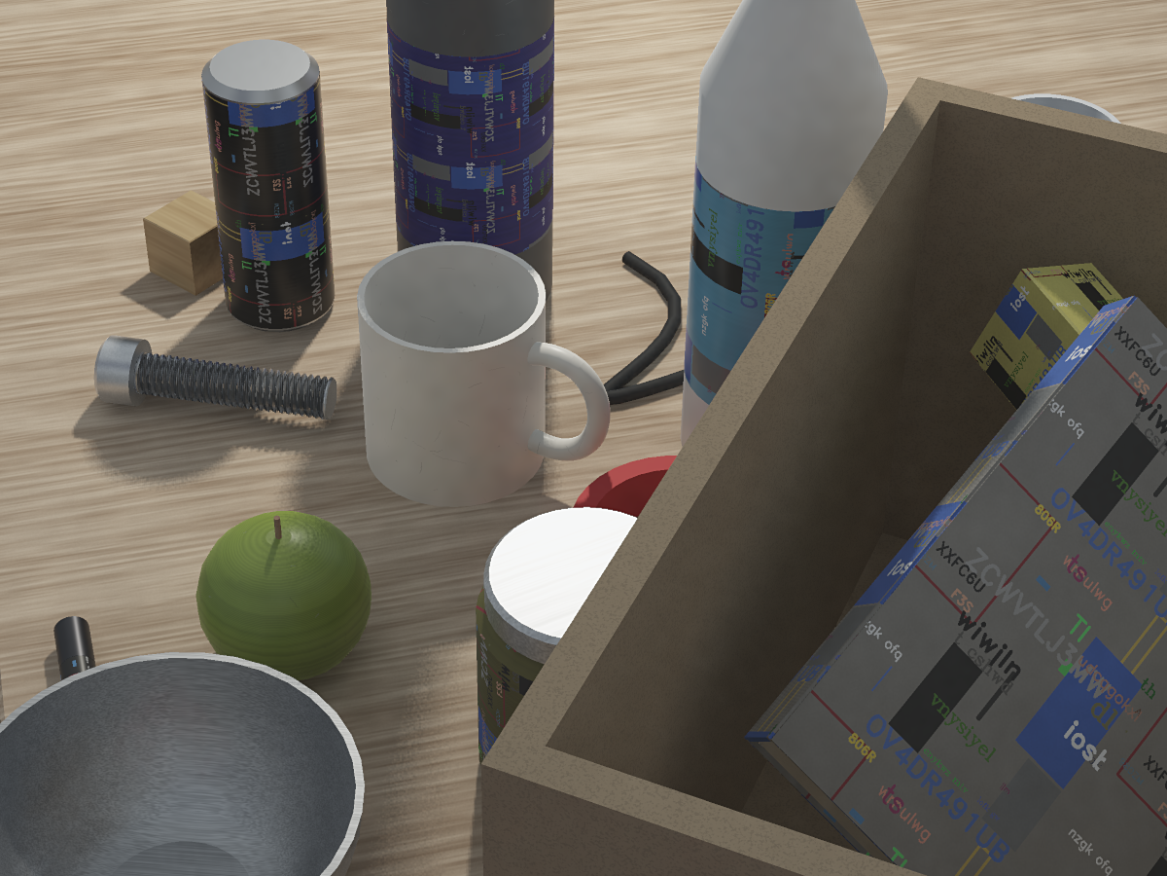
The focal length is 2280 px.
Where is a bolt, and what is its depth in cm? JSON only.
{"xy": [205, 382], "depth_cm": 103.1}
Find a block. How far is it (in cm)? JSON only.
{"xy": [185, 242], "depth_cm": 109.8}
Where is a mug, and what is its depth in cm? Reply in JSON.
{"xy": [463, 395], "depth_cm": 96.0}
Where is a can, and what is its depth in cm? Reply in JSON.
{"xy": [269, 183], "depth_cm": 103.6}
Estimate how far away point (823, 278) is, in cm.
75.9
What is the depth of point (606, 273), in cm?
113.5
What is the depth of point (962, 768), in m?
0.723
